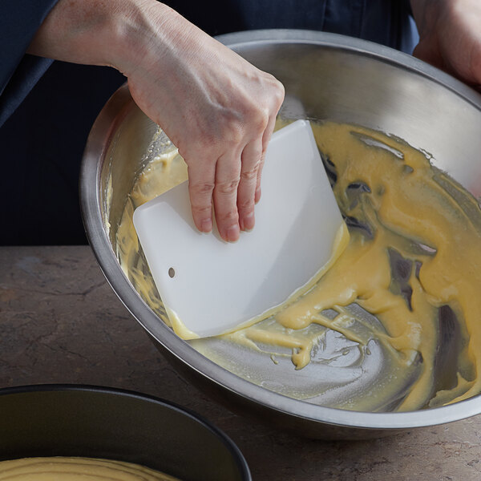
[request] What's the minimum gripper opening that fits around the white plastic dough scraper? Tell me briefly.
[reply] I'd put it at 5.7 inches.
